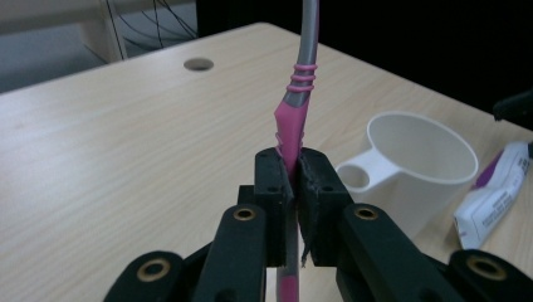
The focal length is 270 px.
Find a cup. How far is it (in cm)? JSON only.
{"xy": [407, 175], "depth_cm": 17.3}
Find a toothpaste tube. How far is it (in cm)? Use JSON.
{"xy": [482, 210], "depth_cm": 24.0}
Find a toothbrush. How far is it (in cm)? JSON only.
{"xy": [291, 110], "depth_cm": 8.8}
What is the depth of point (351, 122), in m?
0.374
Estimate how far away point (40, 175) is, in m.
0.262
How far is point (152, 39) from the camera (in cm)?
204.3
